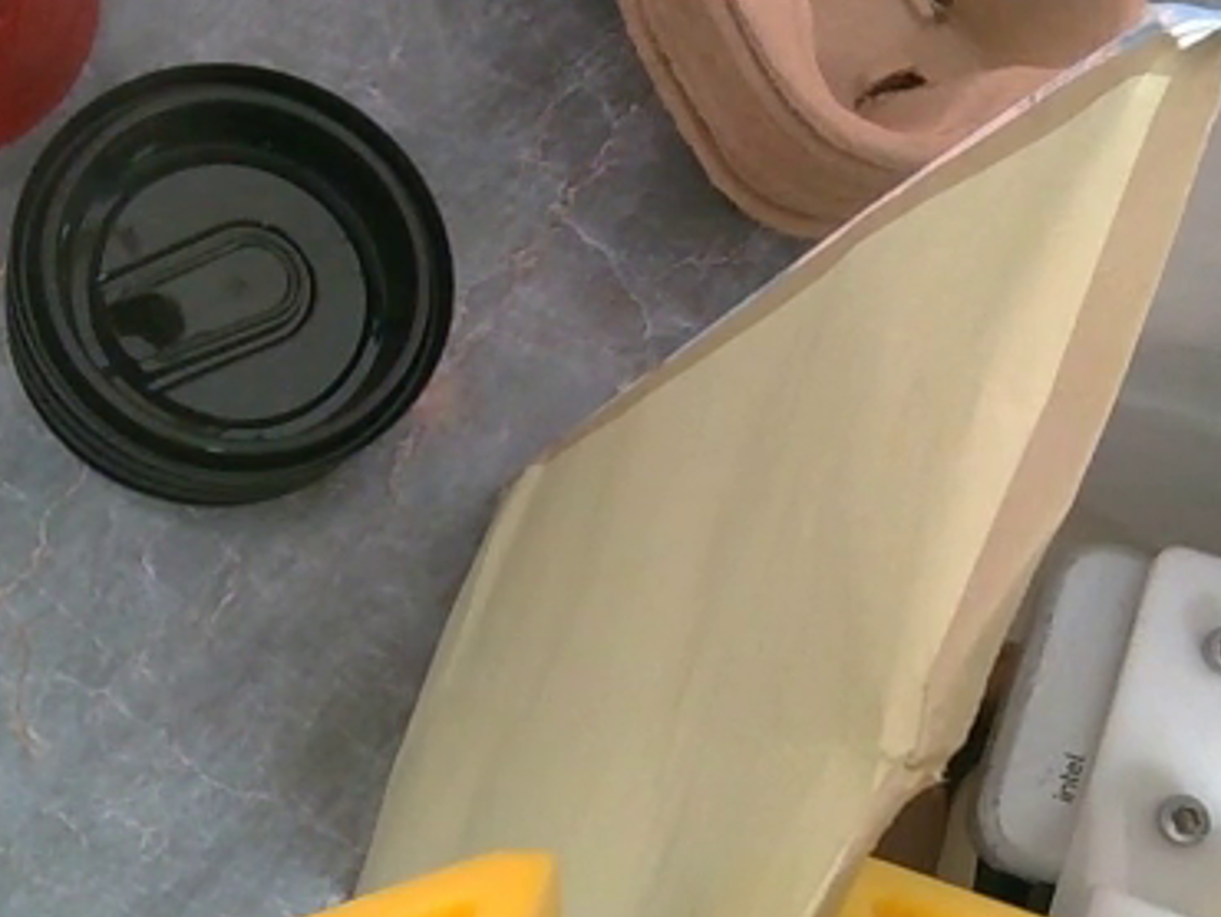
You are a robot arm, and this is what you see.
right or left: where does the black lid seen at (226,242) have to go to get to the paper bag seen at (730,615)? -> right
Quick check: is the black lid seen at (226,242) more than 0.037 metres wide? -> yes
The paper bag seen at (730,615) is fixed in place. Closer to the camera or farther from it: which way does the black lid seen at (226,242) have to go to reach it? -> closer
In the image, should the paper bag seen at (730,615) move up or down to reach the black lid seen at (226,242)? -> up
